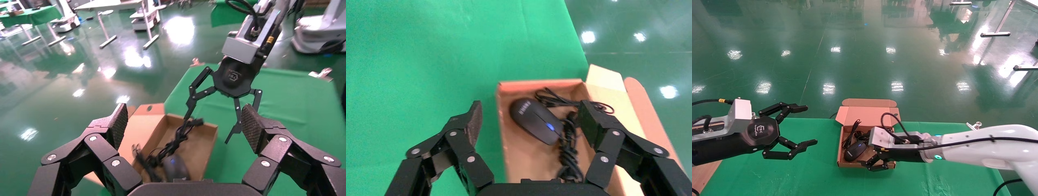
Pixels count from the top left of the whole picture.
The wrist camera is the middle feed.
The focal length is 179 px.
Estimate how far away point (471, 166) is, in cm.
8.1
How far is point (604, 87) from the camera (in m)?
0.434
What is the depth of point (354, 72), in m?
0.303
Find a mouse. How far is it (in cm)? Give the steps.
Location: (535, 119)
Endpoints: (513, 102), (559, 137)
Size in the image = √((559 - 513)² + (137 - 102)²) = 58 px
Actual size ≈ 10.7 cm
Distance = focal length · actual size / size in the image = 179 · 10.7 / 58 = 33.0 cm
